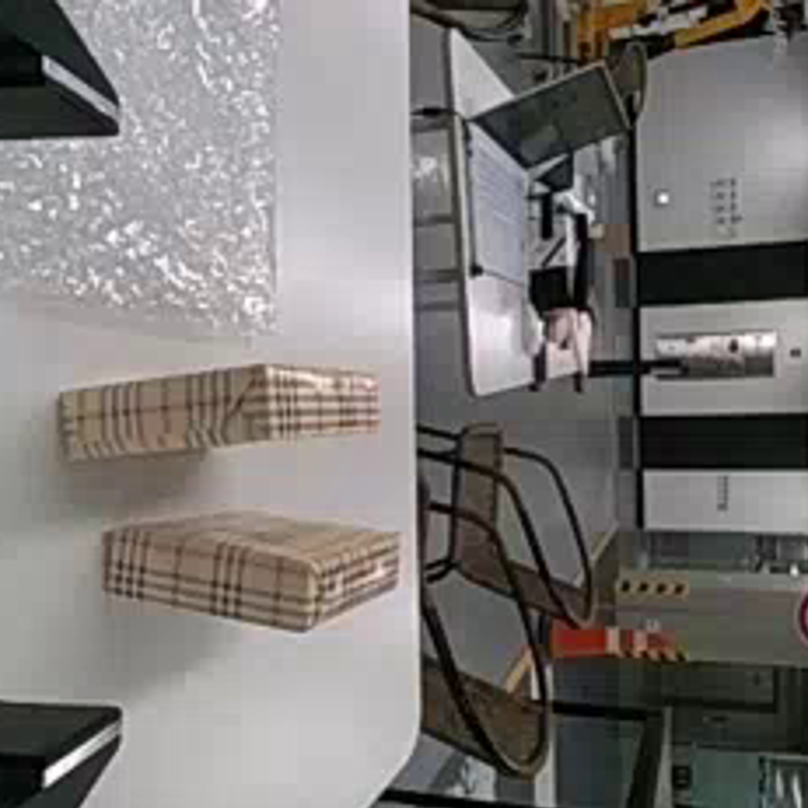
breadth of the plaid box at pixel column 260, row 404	0.029 metres
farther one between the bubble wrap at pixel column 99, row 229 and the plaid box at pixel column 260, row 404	The bubble wrap
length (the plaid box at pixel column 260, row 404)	0.138 metres
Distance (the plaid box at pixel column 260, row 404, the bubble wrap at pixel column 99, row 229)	0.137 metres
